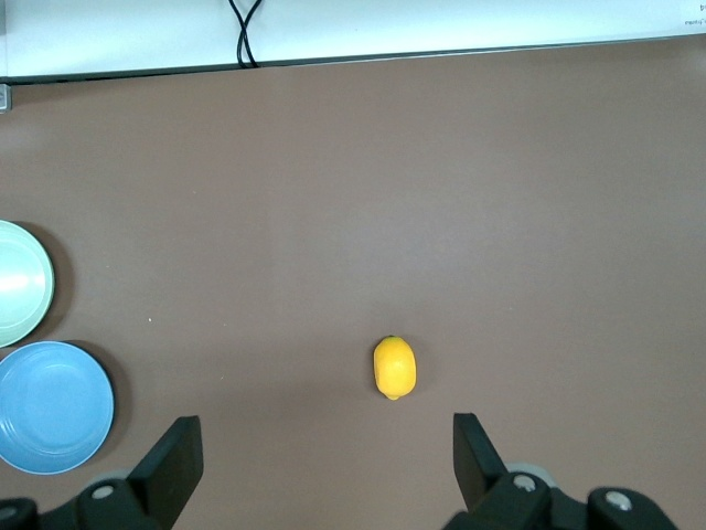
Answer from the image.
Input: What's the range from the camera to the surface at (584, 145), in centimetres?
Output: It's about 66.7 cm away.
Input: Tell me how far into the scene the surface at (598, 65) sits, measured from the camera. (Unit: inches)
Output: Estimated at 26.4 in.
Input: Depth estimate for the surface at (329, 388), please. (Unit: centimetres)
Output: Maybe 66.2 cm.
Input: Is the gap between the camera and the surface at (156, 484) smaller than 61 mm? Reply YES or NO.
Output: NO
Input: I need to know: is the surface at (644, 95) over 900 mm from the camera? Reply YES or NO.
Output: NO
